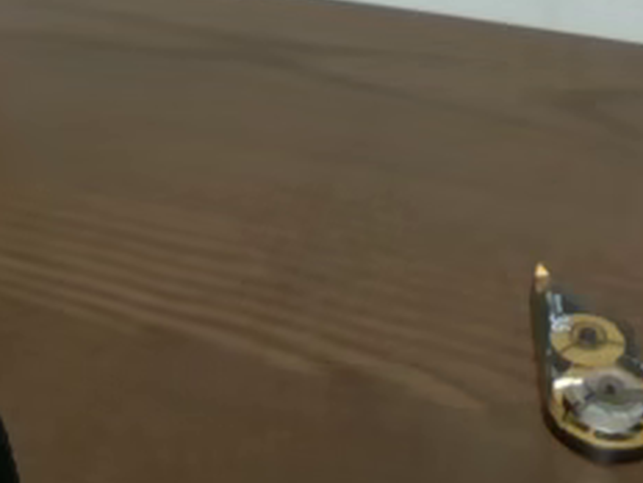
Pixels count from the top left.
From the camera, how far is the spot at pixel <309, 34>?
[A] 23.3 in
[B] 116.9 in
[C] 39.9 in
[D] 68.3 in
[A]
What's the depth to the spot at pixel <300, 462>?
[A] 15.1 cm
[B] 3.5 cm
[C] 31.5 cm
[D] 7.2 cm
[C]
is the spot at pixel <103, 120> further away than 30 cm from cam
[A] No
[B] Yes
[B]
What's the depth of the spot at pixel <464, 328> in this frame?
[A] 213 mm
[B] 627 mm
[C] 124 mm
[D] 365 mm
[D]
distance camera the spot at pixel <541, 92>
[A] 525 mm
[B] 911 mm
[A]
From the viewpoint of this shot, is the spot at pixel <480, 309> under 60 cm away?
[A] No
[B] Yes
[B]
